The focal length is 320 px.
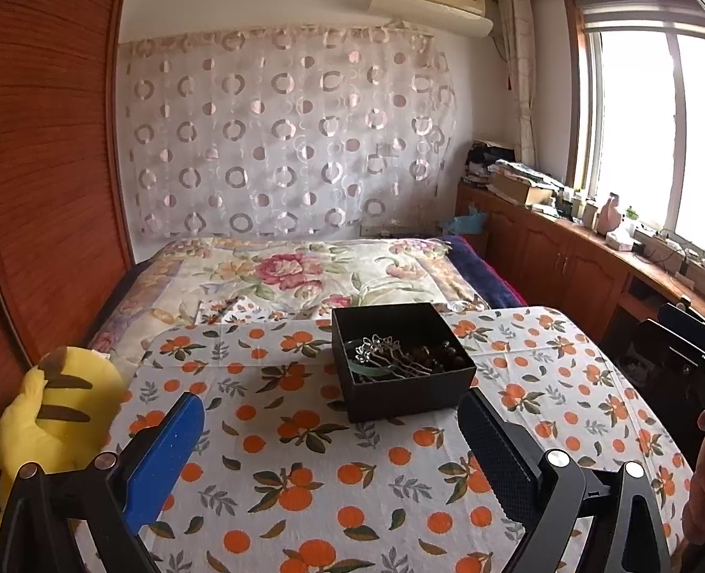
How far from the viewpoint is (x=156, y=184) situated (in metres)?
1.808

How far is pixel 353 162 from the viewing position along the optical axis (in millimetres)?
2075

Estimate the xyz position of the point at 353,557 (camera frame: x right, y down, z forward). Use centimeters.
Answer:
(0.5, 20.1, 17.3)

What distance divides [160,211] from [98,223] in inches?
45.88

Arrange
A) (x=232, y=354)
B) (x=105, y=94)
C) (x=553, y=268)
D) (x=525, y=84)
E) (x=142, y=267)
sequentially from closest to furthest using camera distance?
(x=232, y=354), (x=105, y=94), (x=142, y=267), (x=553, y=268), (x=525, y=84)

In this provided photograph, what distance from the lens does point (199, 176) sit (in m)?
1.875

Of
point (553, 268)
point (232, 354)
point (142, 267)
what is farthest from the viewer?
point (553, 268)

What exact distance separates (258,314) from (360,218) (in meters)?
1.498

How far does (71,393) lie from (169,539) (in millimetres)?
365

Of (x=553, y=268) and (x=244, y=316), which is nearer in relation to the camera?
(x=244, y=316)

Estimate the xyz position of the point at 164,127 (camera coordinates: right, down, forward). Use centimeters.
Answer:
(-122.3, -109.0, 165.2)

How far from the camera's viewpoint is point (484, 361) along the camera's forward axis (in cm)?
38.7

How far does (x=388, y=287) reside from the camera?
3.749 ft

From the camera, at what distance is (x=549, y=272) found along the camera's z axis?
1483 mm

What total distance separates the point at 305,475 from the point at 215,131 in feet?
6.935

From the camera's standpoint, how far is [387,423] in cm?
29.8

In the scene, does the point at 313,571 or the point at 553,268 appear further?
the point at 553,268

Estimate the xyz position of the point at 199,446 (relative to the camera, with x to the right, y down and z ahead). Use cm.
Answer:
(-14.4, 15.2, 24.9)

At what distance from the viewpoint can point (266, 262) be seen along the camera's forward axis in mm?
1289

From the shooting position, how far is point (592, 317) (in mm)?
1194

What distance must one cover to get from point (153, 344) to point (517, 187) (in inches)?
77.03

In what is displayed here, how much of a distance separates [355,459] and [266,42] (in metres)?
2.252

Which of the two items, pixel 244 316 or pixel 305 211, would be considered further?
pixel 305 211
